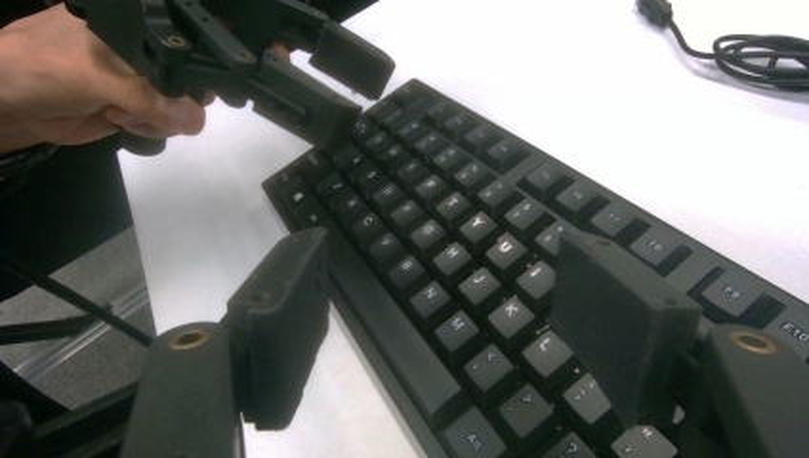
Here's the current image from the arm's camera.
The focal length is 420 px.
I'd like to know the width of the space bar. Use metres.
Roughly 0.016 m

